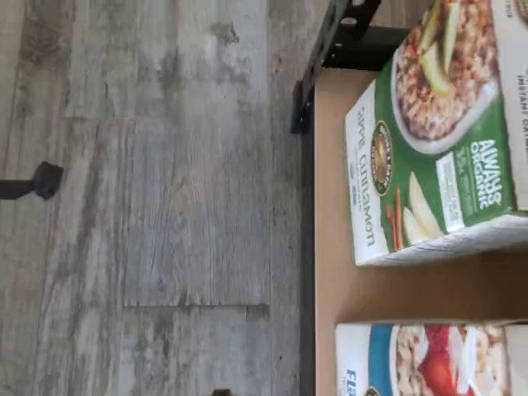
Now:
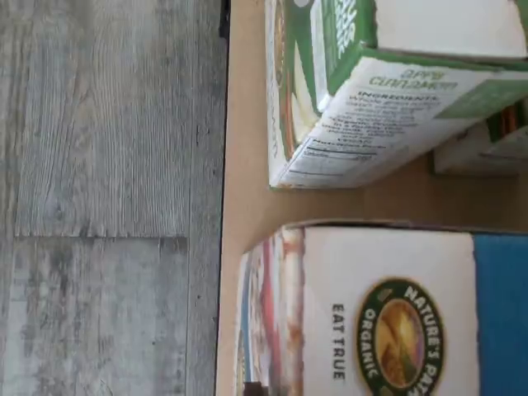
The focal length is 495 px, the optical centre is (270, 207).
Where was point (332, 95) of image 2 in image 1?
[467, 226]
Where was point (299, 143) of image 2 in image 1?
[411, 244]
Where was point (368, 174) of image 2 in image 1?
[445, 259]
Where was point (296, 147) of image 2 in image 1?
[407, 246]
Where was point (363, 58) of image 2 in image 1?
[507, 215]
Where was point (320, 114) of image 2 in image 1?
[447, 233]
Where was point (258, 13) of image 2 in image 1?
[337, 123]
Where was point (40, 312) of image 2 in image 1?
[145, 373]
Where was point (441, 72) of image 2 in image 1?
out of view
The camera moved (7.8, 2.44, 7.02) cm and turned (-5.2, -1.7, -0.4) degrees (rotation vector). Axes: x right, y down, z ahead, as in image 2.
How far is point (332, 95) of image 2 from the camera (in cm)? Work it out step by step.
Match in image 1: (467, 226)
Lens distortion: small
Without the rotation = (467, 226) rotated by (5.2, 1.7, 0.4) degrees = (484, 182)
Disparity in x = 484 - 332 = 152 px
Pixels from centre = 484 - 270 = 214 px
Depth = (focal length × move right - pixels from centre × move ahead) / disparity = (495 × 7.8 - 214 × 7.02) / 152 = (3861 - 1502.28) / 152 = 2358.72 / 152 = 15.5 cm
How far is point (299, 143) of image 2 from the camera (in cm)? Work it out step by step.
Match in image 1: (411, 244)
Lens distortion: small
Without the rotation = (411, 244) rotated by (5.2, 1.7, 0.4) degrees = (427, 200)
Disparity in x = 427 - 299 = 128 px
Pixels from centre = 427 - 270 = 157 px
Depth = (focal length × move right - pixels from centre × move ahead) / disparity = (495 × 7.8 - 157 × 7.02) / 128 = (3861 - 1102.14) / 128 = 2758.86 / 128 = 21.6 cm
